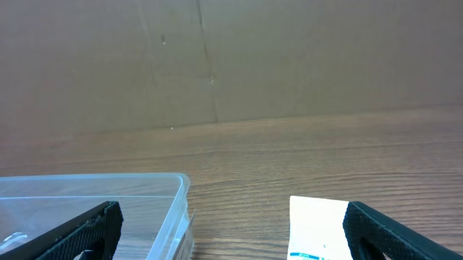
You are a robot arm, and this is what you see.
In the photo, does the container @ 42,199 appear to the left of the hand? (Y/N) Y
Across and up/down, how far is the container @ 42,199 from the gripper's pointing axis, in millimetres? left by 266 and down by 156
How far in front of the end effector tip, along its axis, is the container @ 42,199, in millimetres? 183
